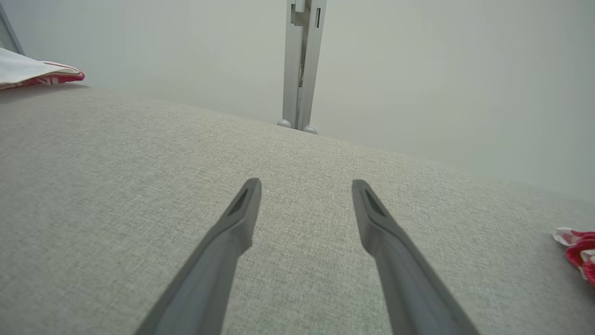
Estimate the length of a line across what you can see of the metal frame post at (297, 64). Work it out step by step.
Physical span: about 7.9 cm
Endpoints: (284, 63), (317, 66)
Apparent span = sqrt((317 - 284)^2 + (66 - 63)^2) = 33 px
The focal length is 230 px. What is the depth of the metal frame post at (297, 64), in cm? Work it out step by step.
Distance from the camera = focal length * physical span / apparent span = 230 * 7.9 / 33 = 55.1 cm
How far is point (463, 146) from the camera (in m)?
0.535
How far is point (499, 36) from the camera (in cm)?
40.7
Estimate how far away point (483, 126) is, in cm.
49.9
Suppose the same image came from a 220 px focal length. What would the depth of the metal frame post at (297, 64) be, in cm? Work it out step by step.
Distance from the camera = focal length * physical span / apparent span = 220 * 7.9 / 33 = 52.7 cm
